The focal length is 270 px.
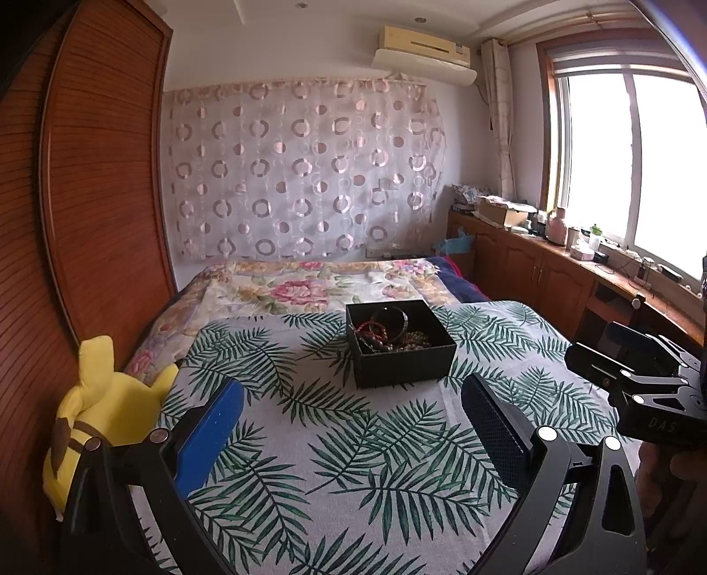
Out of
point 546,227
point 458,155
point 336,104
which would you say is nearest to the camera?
point 546,227

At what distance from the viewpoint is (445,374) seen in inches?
13.73

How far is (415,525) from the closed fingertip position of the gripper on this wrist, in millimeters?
179

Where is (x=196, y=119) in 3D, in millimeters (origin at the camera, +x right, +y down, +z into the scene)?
(-1224, -1413, 1503)

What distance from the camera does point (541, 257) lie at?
1.29 meters

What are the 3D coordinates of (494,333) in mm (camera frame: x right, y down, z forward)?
(254, 59, 442)

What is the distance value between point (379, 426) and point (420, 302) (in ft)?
0.71

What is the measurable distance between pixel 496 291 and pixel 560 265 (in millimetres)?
601

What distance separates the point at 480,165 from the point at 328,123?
1401 millimetres

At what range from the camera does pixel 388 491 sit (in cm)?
21.1

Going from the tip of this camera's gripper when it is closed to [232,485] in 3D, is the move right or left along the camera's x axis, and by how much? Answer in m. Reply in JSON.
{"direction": "left", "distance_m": 0.119}

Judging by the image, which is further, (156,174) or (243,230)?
(243,230)

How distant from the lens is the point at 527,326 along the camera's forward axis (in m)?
0.46

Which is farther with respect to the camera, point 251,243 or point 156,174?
point 251,243

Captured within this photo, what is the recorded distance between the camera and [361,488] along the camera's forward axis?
0.21m

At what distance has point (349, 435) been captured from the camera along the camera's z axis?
0.27 metres

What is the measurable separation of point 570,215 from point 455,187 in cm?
106.5

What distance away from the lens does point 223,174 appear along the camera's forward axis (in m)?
1.77

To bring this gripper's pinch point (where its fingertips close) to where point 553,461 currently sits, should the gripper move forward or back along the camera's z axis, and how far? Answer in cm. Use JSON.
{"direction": "back", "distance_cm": 8.1}

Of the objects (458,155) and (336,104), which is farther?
(458,155)

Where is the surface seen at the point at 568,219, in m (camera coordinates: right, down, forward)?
(1.379, -0.525, 1.283)

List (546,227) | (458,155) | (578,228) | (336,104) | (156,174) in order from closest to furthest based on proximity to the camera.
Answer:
1. (156,174)
2. (578,228)
3. (546,227)
4. (336,104)
5. (458,155)

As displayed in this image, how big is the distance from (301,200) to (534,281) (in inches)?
68.96

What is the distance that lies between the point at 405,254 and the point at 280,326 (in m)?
1.99

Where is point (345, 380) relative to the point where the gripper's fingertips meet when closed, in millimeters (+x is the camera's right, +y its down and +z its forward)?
(-10, 71, 219)

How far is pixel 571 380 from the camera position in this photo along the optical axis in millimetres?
317

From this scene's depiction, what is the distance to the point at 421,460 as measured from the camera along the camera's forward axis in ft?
0.79
